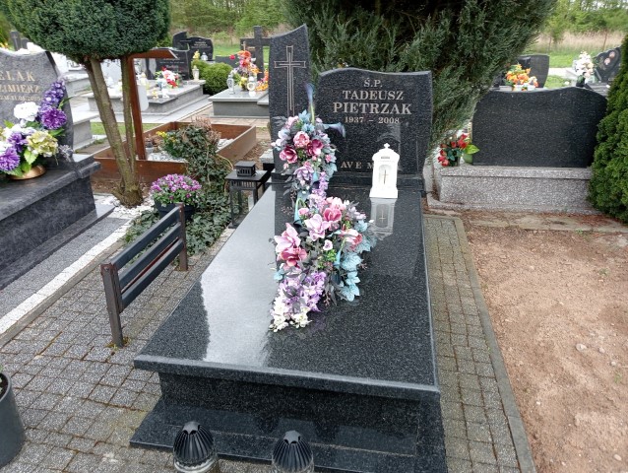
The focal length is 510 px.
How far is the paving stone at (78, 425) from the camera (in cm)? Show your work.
Endpoints: (59, 420), (92, 421)
Actual size ≈ 12.4 cm
Apparent size = √((92 - 59)² + (421 - 420)²) = 33 px
Distance from the camera = focal length × actual size / apparent size = 510 × 12.4 / 33 = 191.6 cm
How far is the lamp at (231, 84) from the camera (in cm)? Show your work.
Endpoints: (230, 73), (232, 93)
Actual size ≈ 33.5 cm
Apparent size = √((232 - 230)² + (93 - 73)²) = 20 px
Distance from the camera = focal length × actual size / apparent size = 510 × 33.5 / 20 = 854.2 cm
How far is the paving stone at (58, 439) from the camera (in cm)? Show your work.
Endpoints: (40, 434), (72, 439)
Actual size ≈ 11.9 cm
Apparent size = √((72 - 40)² + (439 - 434)²) = 32 px
Distance from the camera = focal length × actual size / apparent size = 510 × 11.9 / 32 = 189.7 cm
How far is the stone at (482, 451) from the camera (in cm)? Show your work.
Endpoints: (469, 453), (494, 453)
Actual size ≈ 8.8 cm
Apparent size = 494 - 469 = 25 px
Distance from the camera = focal length × actual size / apparent size = 510 × 8.8 / 25 = 179.5 cm
